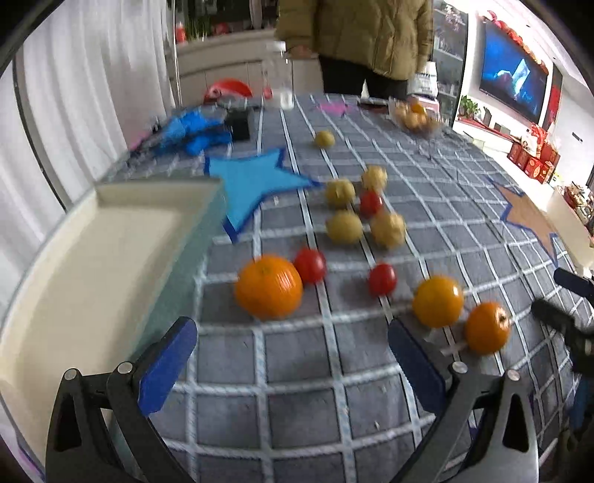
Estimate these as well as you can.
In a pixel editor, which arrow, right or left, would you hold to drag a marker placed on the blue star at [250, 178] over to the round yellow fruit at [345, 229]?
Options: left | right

right

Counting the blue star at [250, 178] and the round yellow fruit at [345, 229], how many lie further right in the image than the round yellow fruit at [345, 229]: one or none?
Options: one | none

none

